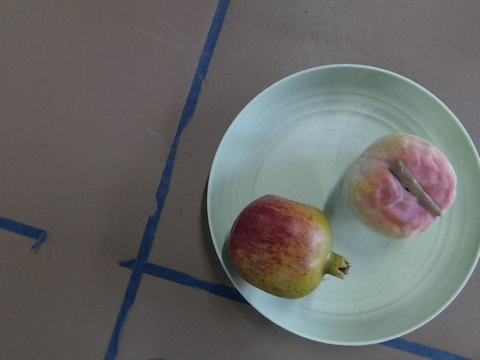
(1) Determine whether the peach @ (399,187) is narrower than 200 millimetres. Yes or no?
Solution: Yes
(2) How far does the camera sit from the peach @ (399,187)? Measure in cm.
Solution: 24.0 centimetres
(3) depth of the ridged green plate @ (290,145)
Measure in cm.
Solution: 30.6 centimetres
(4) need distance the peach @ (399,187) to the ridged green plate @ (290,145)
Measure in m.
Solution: 0.099 metres
